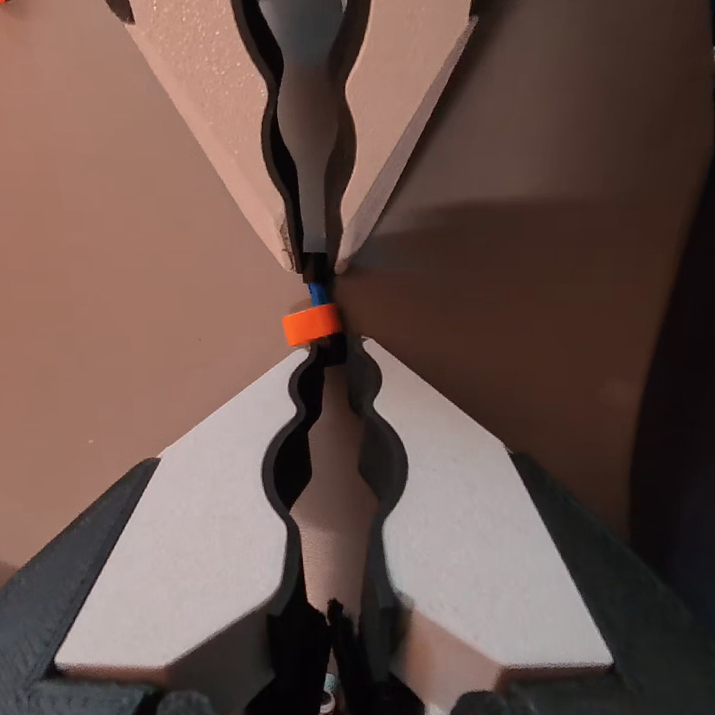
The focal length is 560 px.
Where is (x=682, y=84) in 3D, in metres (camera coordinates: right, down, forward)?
(0.076, -0.063, 0.141)

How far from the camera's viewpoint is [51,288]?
0.169m

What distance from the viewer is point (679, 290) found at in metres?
0.139

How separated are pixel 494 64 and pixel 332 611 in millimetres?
151

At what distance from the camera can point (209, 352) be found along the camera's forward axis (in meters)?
0.161

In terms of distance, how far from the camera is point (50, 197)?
16.9 cm

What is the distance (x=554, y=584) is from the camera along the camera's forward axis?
0.071 m

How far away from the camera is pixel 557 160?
0.146 metres

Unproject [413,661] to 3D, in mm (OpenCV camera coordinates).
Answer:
(7, 38, 67)

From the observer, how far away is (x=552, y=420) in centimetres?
14.6

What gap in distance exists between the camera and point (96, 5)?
0.544 feet

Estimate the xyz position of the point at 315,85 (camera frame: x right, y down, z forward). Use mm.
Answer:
(-12, -71, 156)

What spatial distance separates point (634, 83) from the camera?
14.3 centimetres
